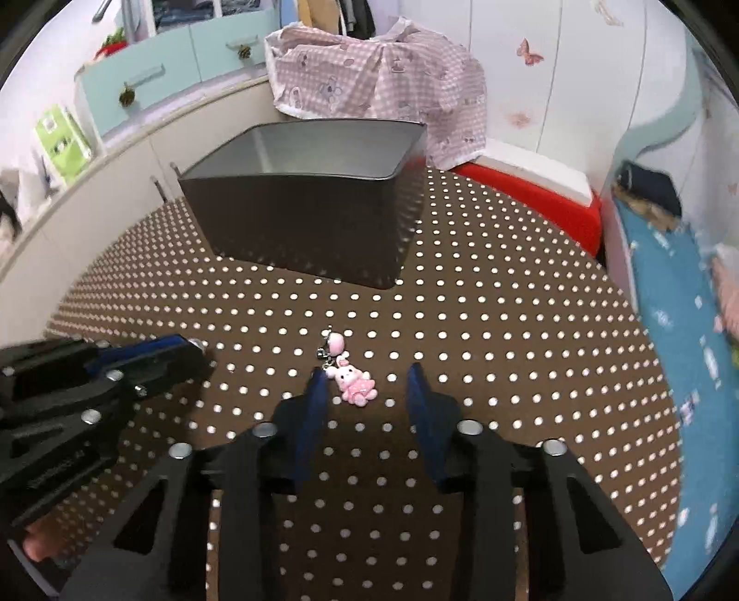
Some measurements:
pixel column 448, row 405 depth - 8.6 cm
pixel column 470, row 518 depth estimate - 4.5 cm
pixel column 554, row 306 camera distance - 14.7 cm
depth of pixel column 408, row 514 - 9.2 cm
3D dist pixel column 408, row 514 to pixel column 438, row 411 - 5.2 cm
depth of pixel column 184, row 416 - 12.2 cm
